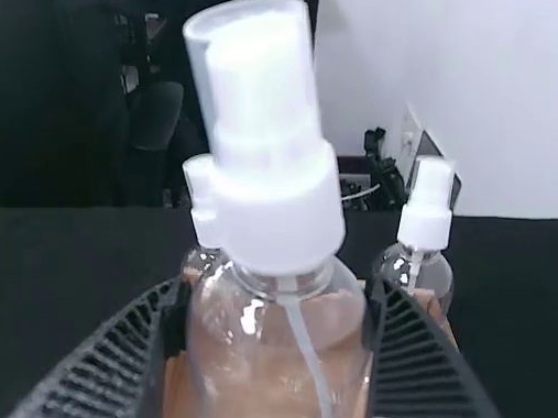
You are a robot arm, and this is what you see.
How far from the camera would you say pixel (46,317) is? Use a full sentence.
The camera sees pixel (46,317) at a depth of 31.4 cm.
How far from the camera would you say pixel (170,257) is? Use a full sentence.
The camera sees pixel (170,257) at a depth of 36.2 cm.
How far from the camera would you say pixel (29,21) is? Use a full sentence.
The camera sees pixel (29,21) at a depth of 51.0 cm.
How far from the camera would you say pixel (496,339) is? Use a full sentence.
The camera sees pixel (496,339) at a depth of 33.6 cm.
